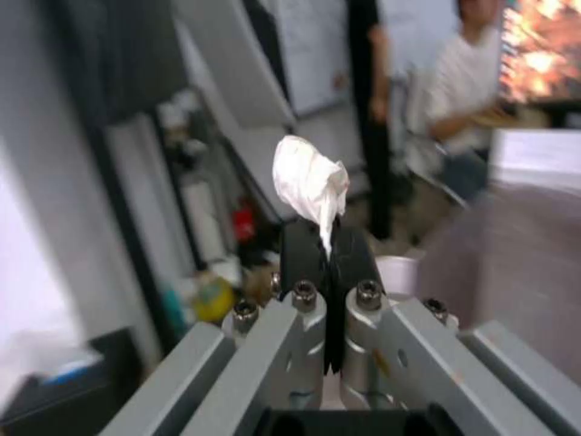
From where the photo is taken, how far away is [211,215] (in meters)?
1.643

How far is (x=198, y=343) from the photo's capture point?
0.243ft

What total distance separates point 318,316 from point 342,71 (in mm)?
2700

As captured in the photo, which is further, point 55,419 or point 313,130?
point 313,130

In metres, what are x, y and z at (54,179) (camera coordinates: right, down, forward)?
(-0.488, -0.060, 0.601)

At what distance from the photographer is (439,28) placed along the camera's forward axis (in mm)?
2644

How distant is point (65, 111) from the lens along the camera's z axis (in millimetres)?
660

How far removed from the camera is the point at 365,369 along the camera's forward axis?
0.091 meters

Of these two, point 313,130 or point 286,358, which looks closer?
point 286,358

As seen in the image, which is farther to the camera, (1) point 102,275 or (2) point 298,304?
(1) point 102,275

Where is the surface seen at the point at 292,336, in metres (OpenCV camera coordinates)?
(0.000, 0.023, 0.076)

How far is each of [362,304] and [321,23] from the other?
106.10 inches

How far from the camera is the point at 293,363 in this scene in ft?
0.256

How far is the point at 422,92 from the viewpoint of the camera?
1905 mm

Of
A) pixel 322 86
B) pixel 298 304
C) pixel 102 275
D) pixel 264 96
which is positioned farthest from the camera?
pixel 322 86

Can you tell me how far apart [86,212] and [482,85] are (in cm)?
196.5

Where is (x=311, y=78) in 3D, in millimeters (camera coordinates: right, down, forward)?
(178, -914, 2567)

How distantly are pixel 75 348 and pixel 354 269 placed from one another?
640 millimetres

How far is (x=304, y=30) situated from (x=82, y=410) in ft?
8.056

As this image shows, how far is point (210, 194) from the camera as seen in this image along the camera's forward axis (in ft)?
5.460

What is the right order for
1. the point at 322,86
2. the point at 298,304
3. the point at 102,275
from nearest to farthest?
1. the point at 298,304
2. the point at 102,275
3. the point at 322,86

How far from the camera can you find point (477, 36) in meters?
1.644

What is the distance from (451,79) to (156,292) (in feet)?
5.739
